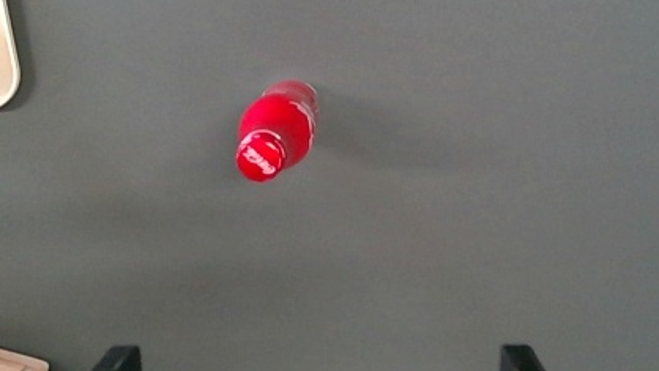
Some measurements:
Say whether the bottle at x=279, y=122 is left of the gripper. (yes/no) Yes
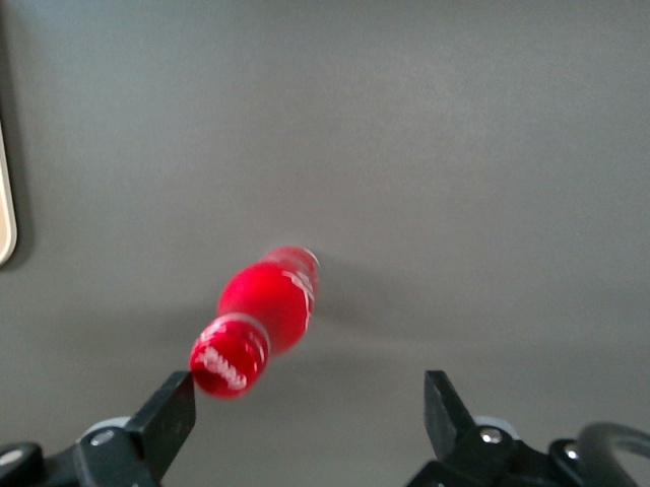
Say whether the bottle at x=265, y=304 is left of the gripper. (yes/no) Yes
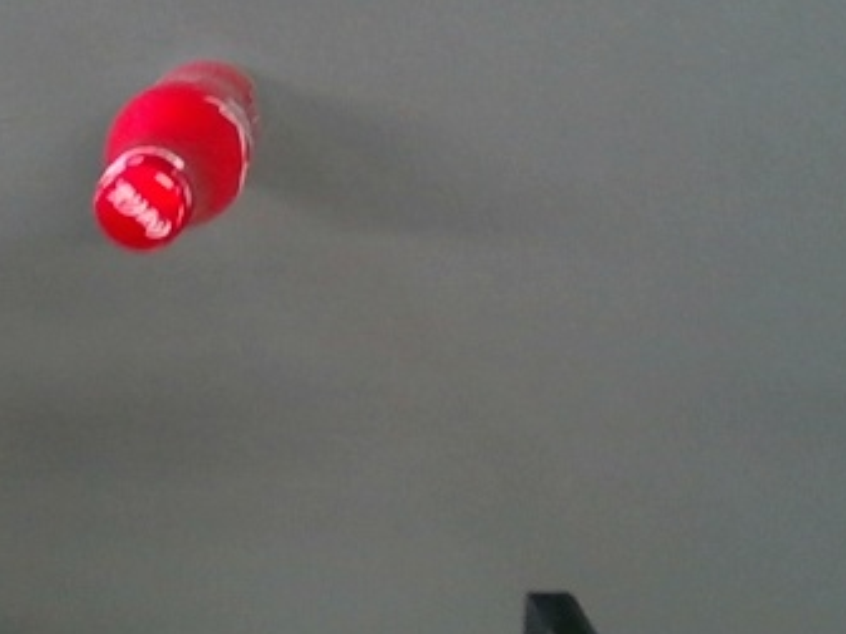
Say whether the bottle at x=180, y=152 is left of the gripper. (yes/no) Yes
